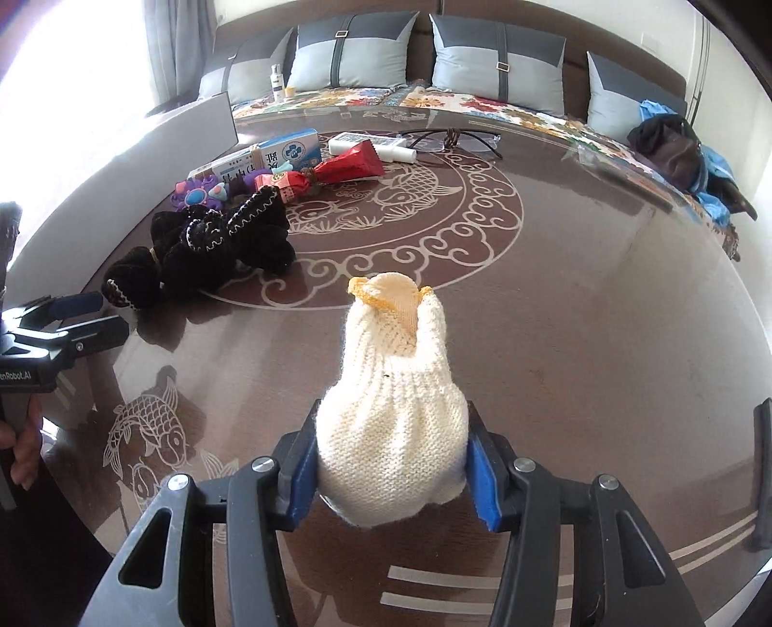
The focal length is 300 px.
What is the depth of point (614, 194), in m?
0.286
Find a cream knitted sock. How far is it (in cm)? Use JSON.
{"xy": [391, 415], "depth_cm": 9.1}
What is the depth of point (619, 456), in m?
0.114
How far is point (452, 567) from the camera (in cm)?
9.3
